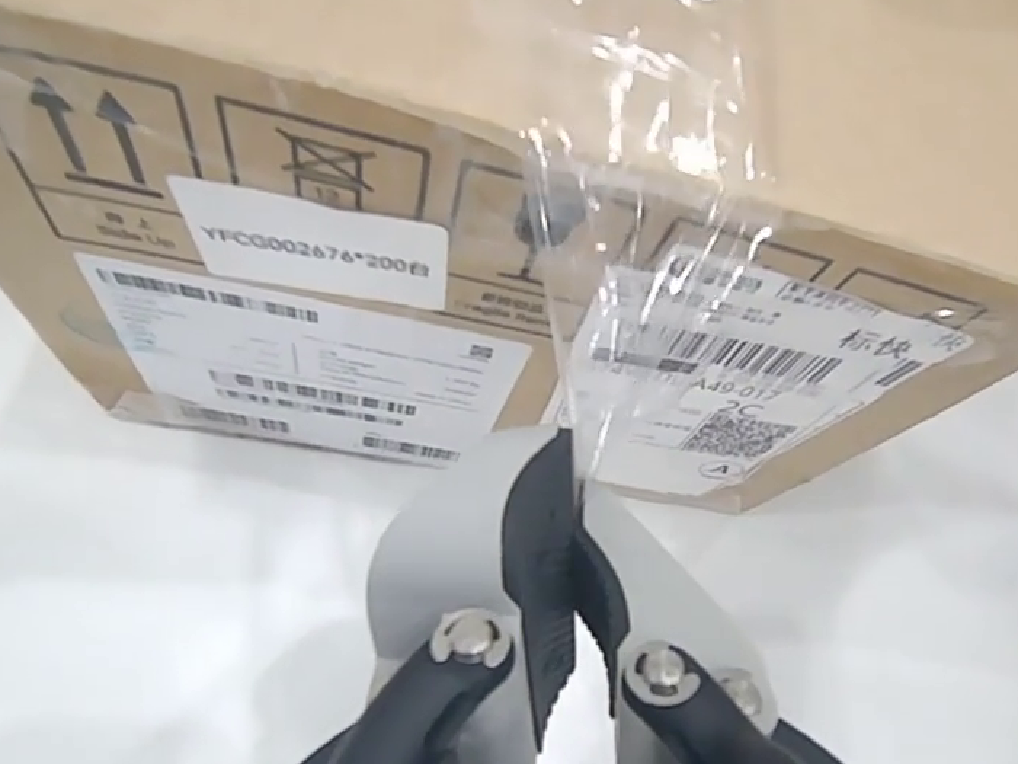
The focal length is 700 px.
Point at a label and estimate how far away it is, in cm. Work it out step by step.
Location: (250, 233)
Opposite edges: (187, 223), (446, 268)
Span in the image = √((446 - 187)² + (268 - 223)²) = 263 px
True span ≈ 5.1 cm
Depth = focal length · true span / span in the image = 700 · 5.1 / 263 = 13.6 cm
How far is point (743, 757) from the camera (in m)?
0.079
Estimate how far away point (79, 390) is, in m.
0.229
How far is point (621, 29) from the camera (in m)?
0.120
